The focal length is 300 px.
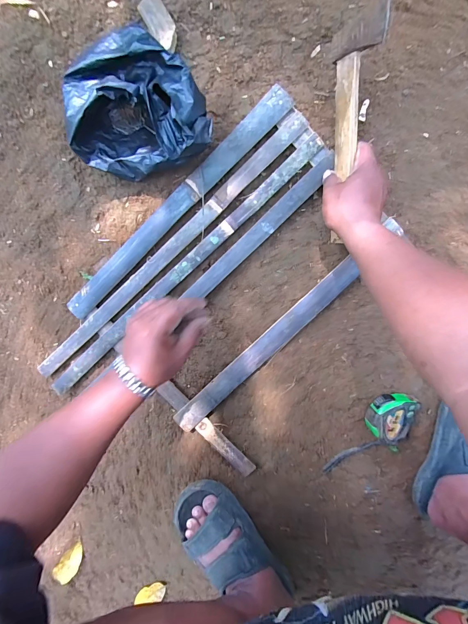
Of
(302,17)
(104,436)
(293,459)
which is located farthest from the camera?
(293,459)

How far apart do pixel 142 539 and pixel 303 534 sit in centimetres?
30.4

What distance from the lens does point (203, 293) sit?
491 mm

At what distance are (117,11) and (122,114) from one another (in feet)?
0.473

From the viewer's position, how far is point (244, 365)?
0.506 metres

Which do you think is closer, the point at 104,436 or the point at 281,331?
the point at 104,436

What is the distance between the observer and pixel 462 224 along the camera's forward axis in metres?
0.481

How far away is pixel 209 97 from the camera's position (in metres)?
0.458

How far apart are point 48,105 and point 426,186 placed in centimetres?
59.8

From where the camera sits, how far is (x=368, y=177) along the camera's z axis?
0.383 metres

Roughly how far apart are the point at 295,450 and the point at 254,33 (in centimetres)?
66.6

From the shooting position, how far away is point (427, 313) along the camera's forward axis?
0.885 feet

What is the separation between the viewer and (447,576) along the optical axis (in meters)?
0.564

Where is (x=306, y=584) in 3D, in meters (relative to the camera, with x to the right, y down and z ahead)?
(0.137, 0.513, 0.575)

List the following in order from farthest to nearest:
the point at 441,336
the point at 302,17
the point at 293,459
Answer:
the point at 293,459 > the point at 302,17 > the point at 441,336

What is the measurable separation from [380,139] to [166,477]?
0.672 meters

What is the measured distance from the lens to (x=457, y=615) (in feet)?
0.560

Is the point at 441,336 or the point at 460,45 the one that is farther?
the point at 460,45

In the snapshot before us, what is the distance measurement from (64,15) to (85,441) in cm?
60.1

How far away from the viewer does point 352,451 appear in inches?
21.24

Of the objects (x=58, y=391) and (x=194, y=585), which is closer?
(x=58, y=391)

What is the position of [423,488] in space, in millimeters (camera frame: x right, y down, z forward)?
(326, 304, 525)

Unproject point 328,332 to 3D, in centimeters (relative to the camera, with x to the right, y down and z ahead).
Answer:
(16.1, 3.4, 51.7)
